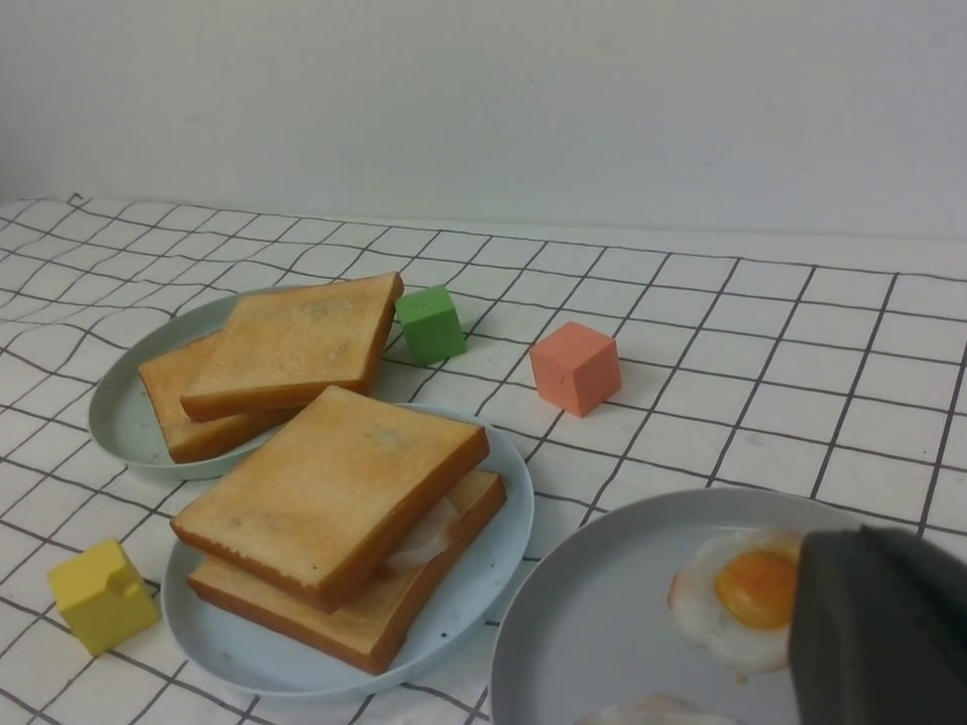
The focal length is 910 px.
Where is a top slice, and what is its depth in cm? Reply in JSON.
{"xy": [312, 510], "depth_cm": 43.2}
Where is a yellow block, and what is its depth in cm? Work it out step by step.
Position in the image: (107, 605)
Edges: (79, 553), (124, 640)
Span in the image = sqrt((124 - 79)^2 + (640 - 553)^2) = 98 px
Actual span ≈ 4.8 cm
Distance from the camera = focal length * actual span / span in the image = 910 * 4.8 / 98 = 44.6 cm
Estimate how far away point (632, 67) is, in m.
0.584
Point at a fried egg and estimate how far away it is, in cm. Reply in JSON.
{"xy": [733, 585], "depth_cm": 38.7}
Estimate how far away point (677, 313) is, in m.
0.570
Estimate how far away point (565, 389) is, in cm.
50.6
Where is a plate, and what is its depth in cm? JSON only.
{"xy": [277, 668], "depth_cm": 41.9}
